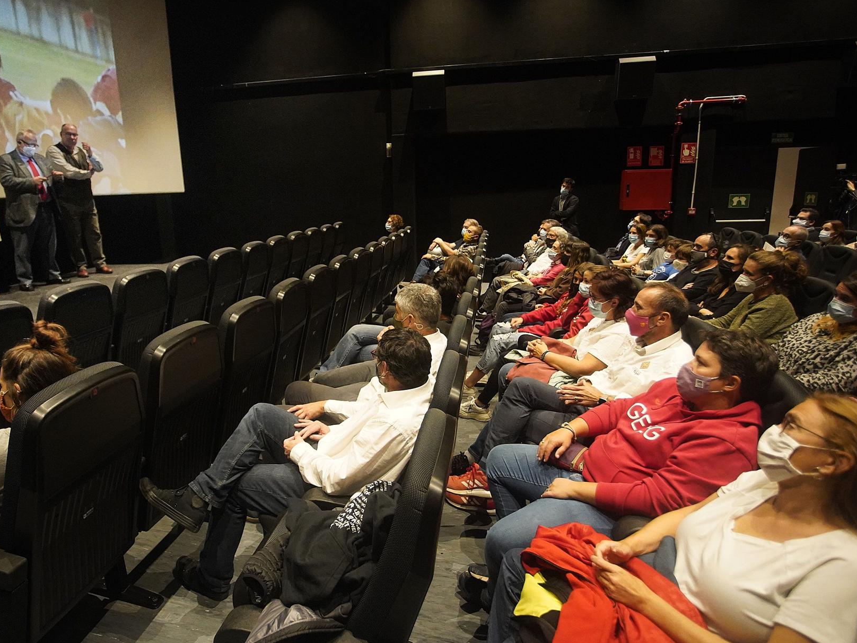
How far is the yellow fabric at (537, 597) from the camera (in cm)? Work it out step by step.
Edges: (515, 606), (562, 606)
Actual span ~ 10.8 cm
Span in pixels = 562 - 515 = 47 px
Focal length ~ 550 px
Depth = focal length * actual span / span in pixels = 550 * 10.8 / 47 = 126.4 cm
